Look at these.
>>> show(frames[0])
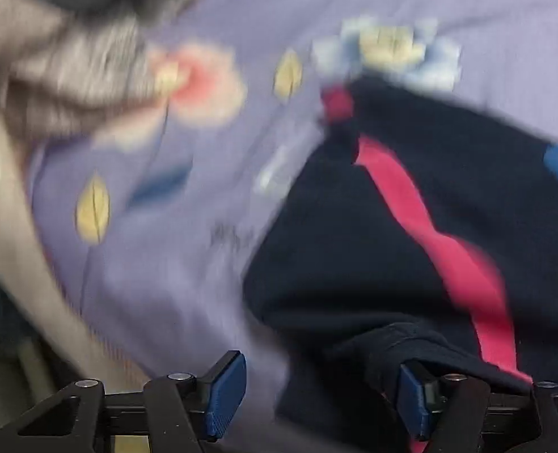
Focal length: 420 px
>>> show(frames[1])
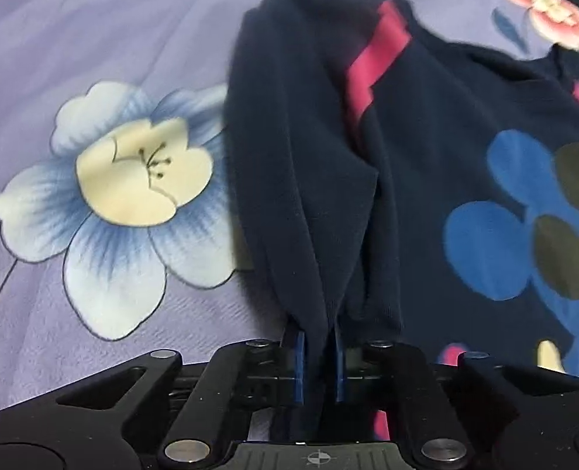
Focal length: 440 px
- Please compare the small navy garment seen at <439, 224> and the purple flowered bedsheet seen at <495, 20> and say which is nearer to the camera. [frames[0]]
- the small navy garment
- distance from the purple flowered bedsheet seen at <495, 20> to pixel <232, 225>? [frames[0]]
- 41.3 cm
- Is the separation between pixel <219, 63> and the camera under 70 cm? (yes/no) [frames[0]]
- yes
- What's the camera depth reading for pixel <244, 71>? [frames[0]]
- 40.4 cm
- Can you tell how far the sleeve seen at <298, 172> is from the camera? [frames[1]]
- 17.9 cm
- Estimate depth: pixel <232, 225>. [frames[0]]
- 29.2 cm
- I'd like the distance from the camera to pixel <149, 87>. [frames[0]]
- 38.8 cm
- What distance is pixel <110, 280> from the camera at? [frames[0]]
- 29.7 cm
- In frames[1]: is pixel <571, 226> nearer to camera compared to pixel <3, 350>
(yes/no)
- no
